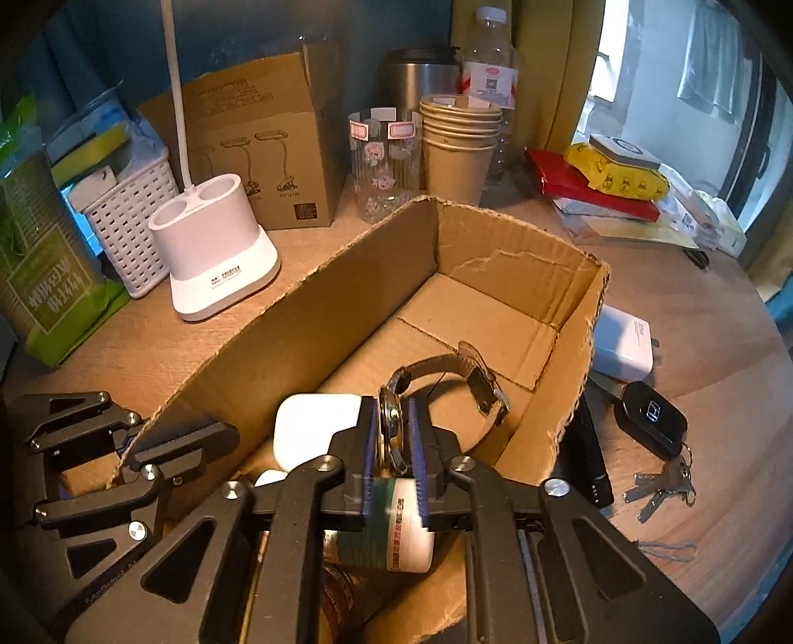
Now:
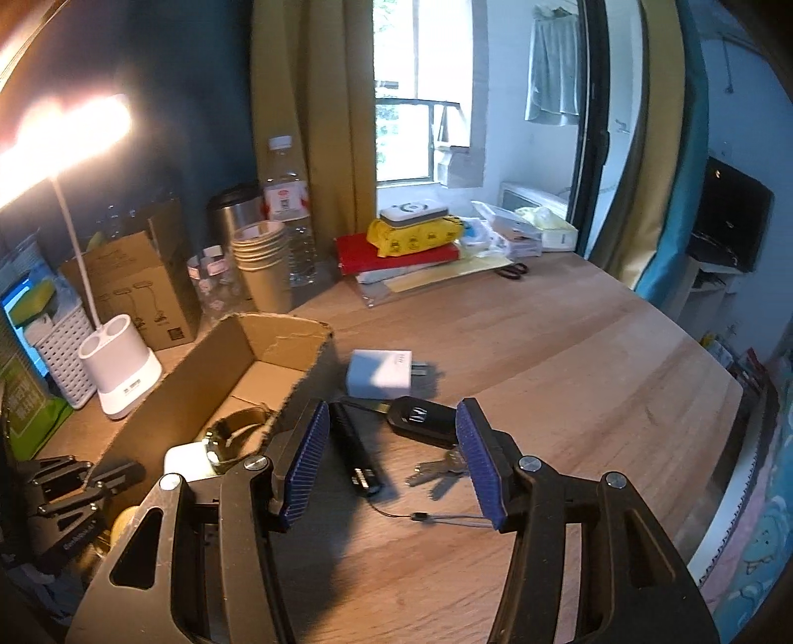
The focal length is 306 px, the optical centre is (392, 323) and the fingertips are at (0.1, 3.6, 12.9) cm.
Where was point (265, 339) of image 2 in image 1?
[472, 247]
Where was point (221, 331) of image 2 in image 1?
[410, 219]
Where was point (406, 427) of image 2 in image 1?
[638, 423]
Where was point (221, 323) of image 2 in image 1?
[411, 206]
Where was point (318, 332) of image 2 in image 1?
[576, 264]
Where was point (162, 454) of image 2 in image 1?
[272, 408]
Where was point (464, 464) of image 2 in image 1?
[675, 484]
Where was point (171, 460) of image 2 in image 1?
[290, 423]
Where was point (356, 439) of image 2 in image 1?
[592, 430]
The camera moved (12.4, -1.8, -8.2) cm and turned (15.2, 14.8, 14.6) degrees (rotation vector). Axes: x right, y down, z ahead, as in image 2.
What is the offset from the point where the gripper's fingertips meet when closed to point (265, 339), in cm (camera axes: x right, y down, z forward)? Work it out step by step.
Match in image 1: (472, 247)
Lens distortion: too large to triangulate
Depth ≈ 29.7 cm
Right of the camera ≈ -13.1 cm
Down from the camera ≈ 1.6 cm
From the fingertips = (right, down, depth) - fingertips = (-13.1, 1.6, 29.7) - (0.1, 3.6, 12.9) = (-13.2, -2.0, 16.8) cm
Between the fingers? no
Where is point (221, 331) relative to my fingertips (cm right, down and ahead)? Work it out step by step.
Match in image 1: (410, 219)
Lens distortion: too large to triangulate
Depth ≈ 27.4 cm
Right of the camera ≈ -17.2 cm
Down from the camera ≈ 0.8 cm
From the fingertips = (right, down, depth) - fingertips = (-17.2, 0.8, 27.4) - (0.1, 3.6, 12.9) = (-17.3, -2.8, 14.5) cm
Between the fingers? no
